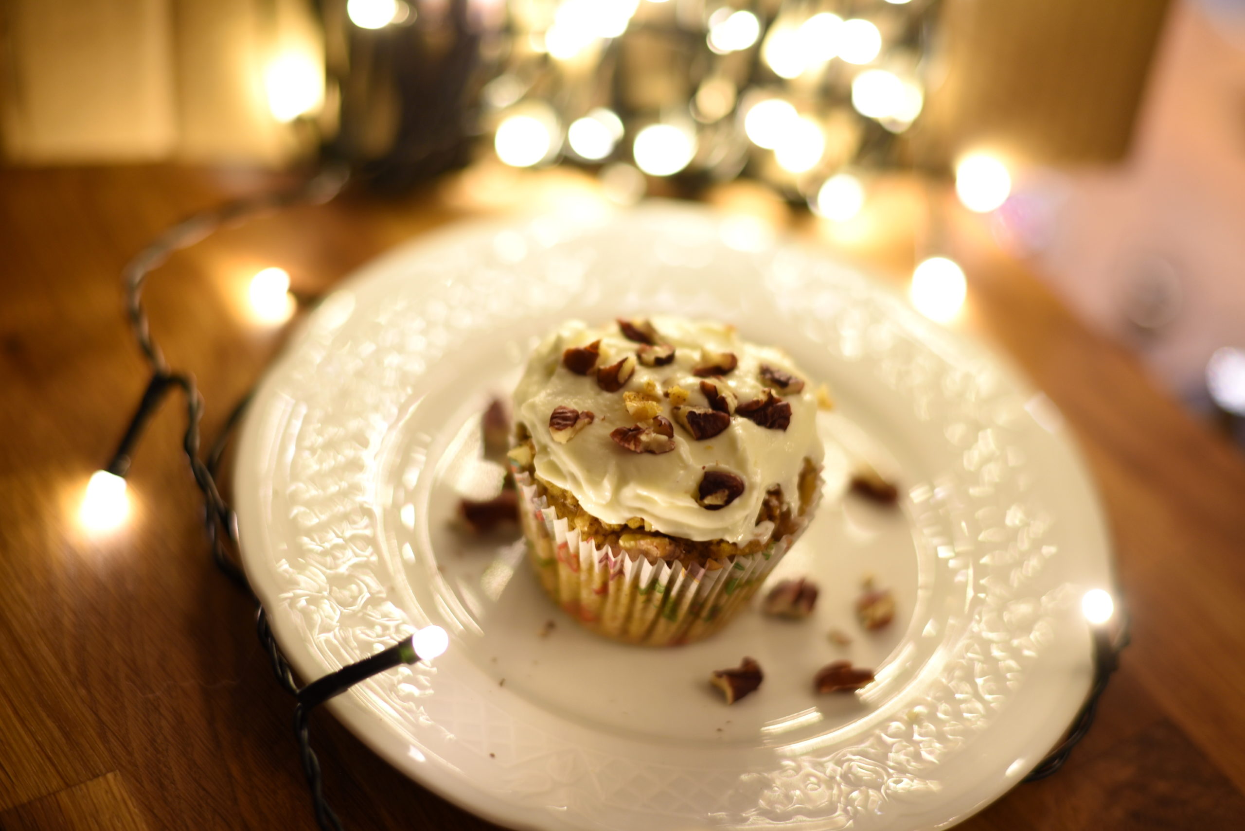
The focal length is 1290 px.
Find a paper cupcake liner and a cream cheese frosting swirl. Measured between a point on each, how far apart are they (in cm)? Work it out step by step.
Paper cupcake liner: pixel (640, 580), depth: about 29.3 cm
Cream cheese frosting swirl: pixel (691, 458), depth: about 28.2 cm
Offset across the image: about 3.0 cm
Depth offset = 29.3 - 28.2 = 1.1 cm
Total distance = sqrt(offset across the image^2 + depth offset^2) = sqrt(3.0^2 + 1.1^2) = 3.2 cm
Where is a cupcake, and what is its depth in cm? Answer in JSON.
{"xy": [661, 473], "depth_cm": 27.9}
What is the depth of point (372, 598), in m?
0.288
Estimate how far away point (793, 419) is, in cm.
29.9
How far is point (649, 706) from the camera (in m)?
0.290
